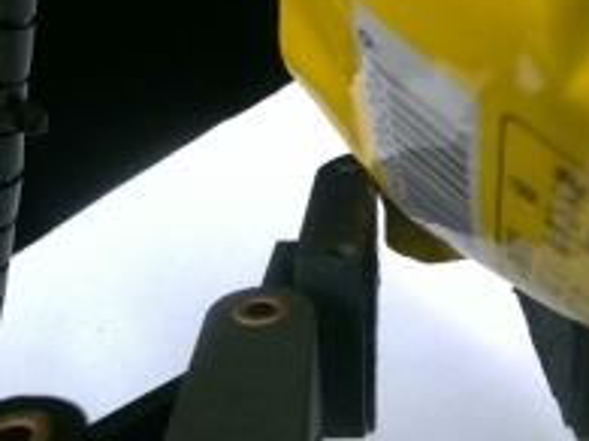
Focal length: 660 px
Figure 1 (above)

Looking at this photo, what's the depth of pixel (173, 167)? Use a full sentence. The picture puts pixel (173, 167) at a depth of 39.0 cm.
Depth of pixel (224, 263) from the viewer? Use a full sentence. Relative to the camera, pixel (224, 263) sits at a depth of 32.6 cm.
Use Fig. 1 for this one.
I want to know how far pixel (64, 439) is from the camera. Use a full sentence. As far as I can tell, pixel (64, 439) is 6.3 cm from the camera.
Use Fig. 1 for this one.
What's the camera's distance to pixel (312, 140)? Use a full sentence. The distance between the lens and pixel (312, 140) is 36.3 cm.
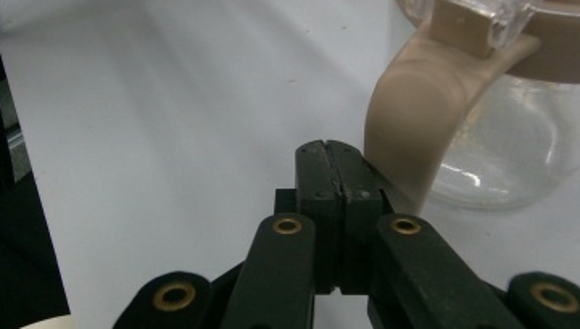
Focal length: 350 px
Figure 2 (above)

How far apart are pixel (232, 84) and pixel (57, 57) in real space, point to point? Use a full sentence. In the real scene, pixel (232, 84) and pixel (57, 57) are separated by 14.1 cm, point to point.
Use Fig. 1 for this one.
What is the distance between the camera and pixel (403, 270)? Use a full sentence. The camera is separated from pixel (403, 270) by 28.4 cm.
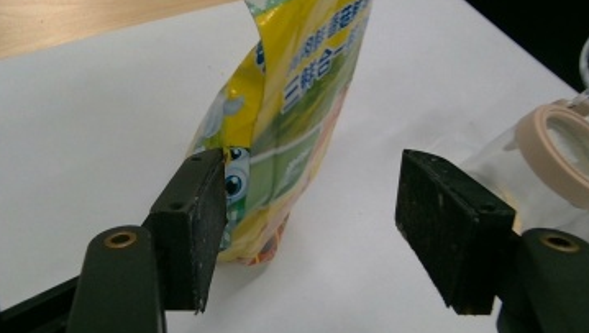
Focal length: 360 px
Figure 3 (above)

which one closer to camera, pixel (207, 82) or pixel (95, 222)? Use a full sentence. Between pixel (95, 222) and pixel (207, 82), the nearer to the camera turns out to be pixel (95, 222).
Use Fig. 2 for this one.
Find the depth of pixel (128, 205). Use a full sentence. Seen from the camera, pixel (128, 205) lies at a depth of 17.1 cm.
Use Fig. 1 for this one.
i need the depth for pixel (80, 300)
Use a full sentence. Pixel (80, 300) is at a depth of 34.9 cm.
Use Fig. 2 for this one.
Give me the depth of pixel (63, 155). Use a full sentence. The camera depth at pixel (63, 155) is 19.6 cm.
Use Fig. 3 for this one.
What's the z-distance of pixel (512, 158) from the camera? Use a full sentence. The estimated depth of pixel (512, 158) from the camera is 26.0 cm.
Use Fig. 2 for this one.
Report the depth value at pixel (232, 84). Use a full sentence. Relative to the camera, pixel (232, 84) sits at a depth of 19.5 cm.
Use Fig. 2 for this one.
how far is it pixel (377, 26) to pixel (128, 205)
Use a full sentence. The distance separating pixel (377, 26) and pixel (128, 205) is roughly 16.2 cm.
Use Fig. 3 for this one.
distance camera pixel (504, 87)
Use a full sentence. Pixel (504, 87) sits 45.0 cm from the camera.
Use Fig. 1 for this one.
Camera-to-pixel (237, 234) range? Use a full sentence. The distance from the camera to pixel (237, 234) is 33.6 cm.
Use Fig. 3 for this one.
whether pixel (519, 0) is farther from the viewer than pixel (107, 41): yes
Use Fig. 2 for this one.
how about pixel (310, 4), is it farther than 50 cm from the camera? no
